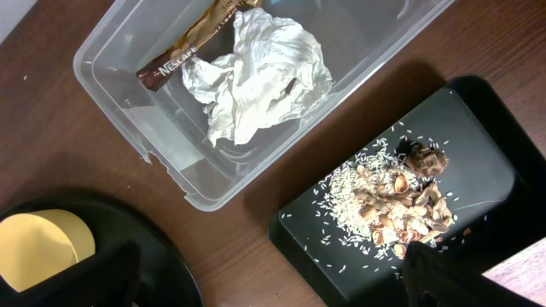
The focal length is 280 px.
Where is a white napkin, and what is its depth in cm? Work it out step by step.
Location: (240, 83)
Edge pixels: (196, 99), (316, 41)
Span in pixels = √((316 − 196)² + (99 − 41)²) = 133 px
True span ≈ 14.6 cm
Depth = focal length × true span / span in pixels = 280 × 14.6 / 133 = 30.7 cm
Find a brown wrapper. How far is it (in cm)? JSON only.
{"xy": [154, 75], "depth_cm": 29.9}
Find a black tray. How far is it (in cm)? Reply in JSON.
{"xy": [493, 174], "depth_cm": 30.8}
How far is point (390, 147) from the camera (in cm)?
31.5
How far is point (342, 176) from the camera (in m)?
0.327
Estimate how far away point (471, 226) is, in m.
0.320
